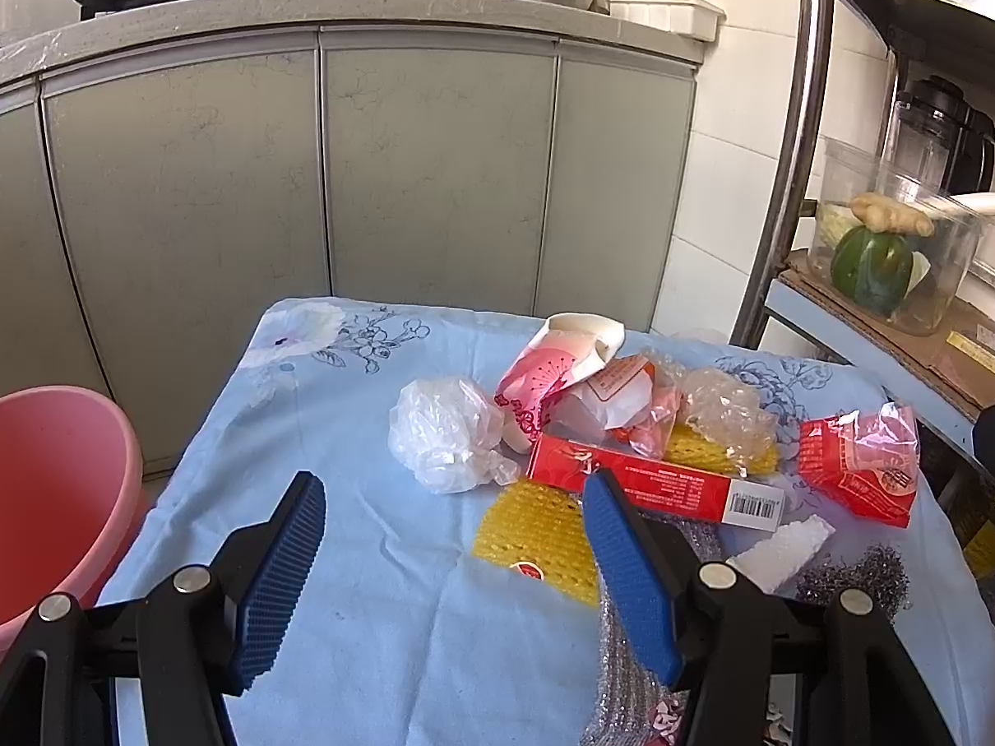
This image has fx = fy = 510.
Q: Roughly how far is the light blue cloth near (x=377, y=655) from the pink paper cup near (x=543, y=368) in the actual scene? (in centimeters)
A: 16.7 centimeters
Q: Roughly how far is the red box near (x=650, y=479) from the red packet near (x=858, y=460) in the actual scene? (in centimeters)
A: 17.2 centimeters
Q: open gripper how much for the crumpled white bag near (x=445, y=435)? (in centimeters)
A: 6.3 centimeters
